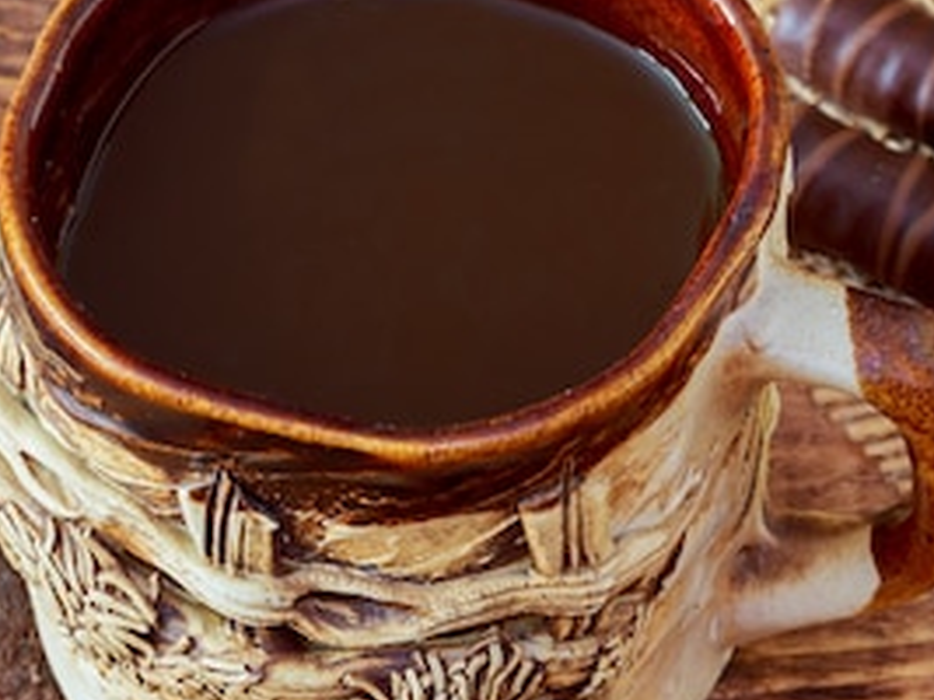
**Question:** How far does the mug handle @ <907, 400> lie from the point of view of this shot?
1) 48.2 centimeters
2) 87.3 centimeters
**Answer:** 1

**Question:** Length of the straight line joining the dark coffee in mug @ <390, 204> and the ceramic coffee mug @ <449, 537>?
1) 4.9 centimeters
2) 2.6 centimeters
**Answer:** 1

**Question:** Give the depth of the brown glazed mug rim @ <330, 435> relative to the camera.
1) 25.0 centimeters
2) 44.6 centimeters
**Answer:** 2

